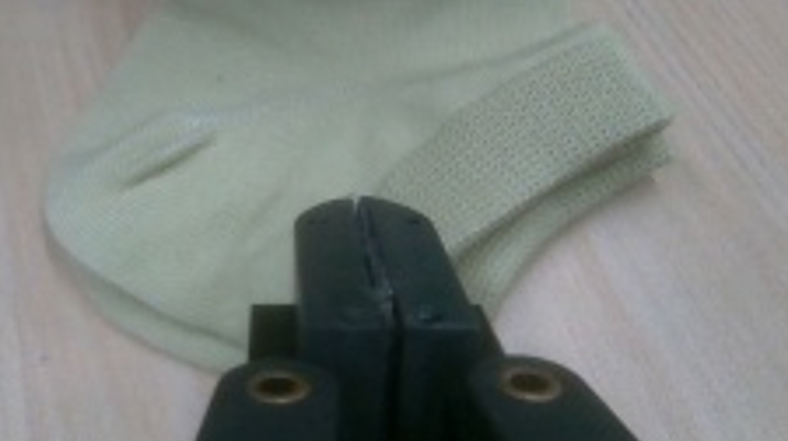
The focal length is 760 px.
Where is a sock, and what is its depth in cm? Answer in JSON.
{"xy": [362, 61], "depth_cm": 14.5}
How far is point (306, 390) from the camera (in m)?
0.06
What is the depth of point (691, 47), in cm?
14.3
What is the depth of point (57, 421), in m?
0.12
